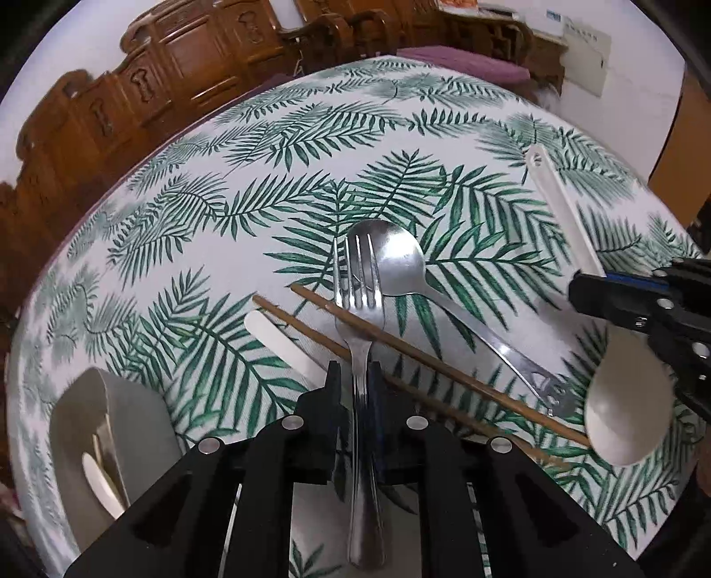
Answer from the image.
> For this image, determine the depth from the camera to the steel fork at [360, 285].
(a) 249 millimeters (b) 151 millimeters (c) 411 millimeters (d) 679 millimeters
(b) 151 millimeters
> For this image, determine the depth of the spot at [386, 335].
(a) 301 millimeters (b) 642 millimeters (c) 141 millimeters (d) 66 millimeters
(c) 141 millimeters
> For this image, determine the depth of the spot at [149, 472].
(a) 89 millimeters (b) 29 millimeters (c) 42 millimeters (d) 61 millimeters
(a) 89 millimeters
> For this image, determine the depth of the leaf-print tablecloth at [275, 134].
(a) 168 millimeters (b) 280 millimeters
(b) 280 millimeters
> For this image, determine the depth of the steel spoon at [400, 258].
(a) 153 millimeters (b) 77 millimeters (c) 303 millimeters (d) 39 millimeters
(a) 153 millimeters
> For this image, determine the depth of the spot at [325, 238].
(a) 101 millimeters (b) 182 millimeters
(b) 182 millimeters
